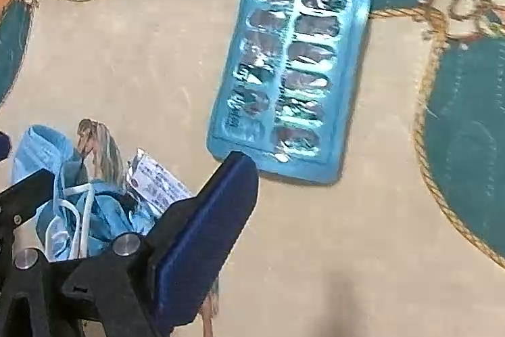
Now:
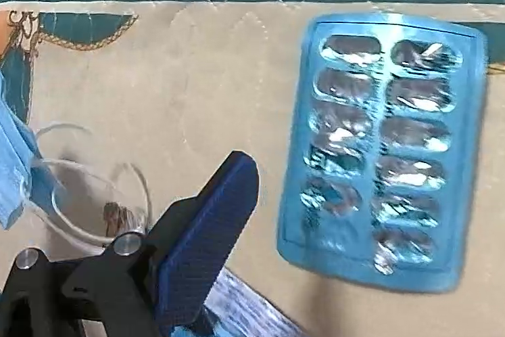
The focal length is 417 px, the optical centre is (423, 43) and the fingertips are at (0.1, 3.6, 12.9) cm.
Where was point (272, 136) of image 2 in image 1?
[216, 61]
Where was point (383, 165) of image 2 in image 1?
[287, 77]
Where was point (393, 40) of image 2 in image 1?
out of view
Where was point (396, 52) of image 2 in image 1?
out of view
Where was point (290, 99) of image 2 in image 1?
[230, 32]
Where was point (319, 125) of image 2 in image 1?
[246, 48]
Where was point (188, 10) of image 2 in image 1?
out of view
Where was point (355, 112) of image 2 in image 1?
[272, 38]
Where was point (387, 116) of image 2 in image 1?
[293, 40]
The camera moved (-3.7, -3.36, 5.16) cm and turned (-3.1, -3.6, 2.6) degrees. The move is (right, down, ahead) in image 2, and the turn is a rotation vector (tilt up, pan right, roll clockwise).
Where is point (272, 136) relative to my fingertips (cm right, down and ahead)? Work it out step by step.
In image 1: (216, 61)
Lens distortion: large, but it mostly cancels out here
Corrected for the turn = (216, 61) rotated by (3.1, 3.6, -2.6) degrees = (248, 47)
Disparity in y = 47 - 136 = -89 px
Pixels from centre = 47 - 43 = 4 px
Depth = (focal length · move down - pixels from centre · move ahead) / disparity = (417 · (-3.36) - 4 · 5.16) / (-89) = (-1401.12 - 20.64) / (-89) = -1421.76 / (-89) = 16.0 cm
Right of the camera ≈ -6.2 cm
Down from the camera ≈ 3.8 cm
From the fingertips = (right, down, depth) - fingertips = (-6.2, 3.8, 16.0) - (0.1, 3.6, 12.9) = (-6.3, 0.2, 3.1) cm
If I closed now, would that point be between the fingertips? no
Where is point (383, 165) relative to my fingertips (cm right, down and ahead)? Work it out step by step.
In image 1: (287, 77)
Lens distortion: small
Corrected for the turn = (287, 77) rotated by (3.1, 3.6, -2.6) degrees = (317, 59)
Disparity in y = 59 - 165 = -106 px
Pixels from centre = 59 - 43 = 16 px
Depth = (focal length · move down - pixels from centre · move ahead) / disparity = (417 · (-3.36) - 16 · 5.16) / (-106) = (-1401.12 - 82.56) / (-106) = -1483.68 / (-106) = 14.0 cm
Right of the camera = (x - centre x) · depth / focal length = (383 - 423) · 14.0 / 417 = -1.3 cm
Down from the camera = (y - centre y) · depth / focal length = (165 - 43) · 14.0 / 417 = 4.1 cm
From the fingertips = (right, down, depth) - fingertips = (-1.3, 4.1, 14.0) - (0.1, 3.6, 12.9) = (-1.4, 0.5, 1.1) cm
If I closed now, would that point be between the fingertips? maybe
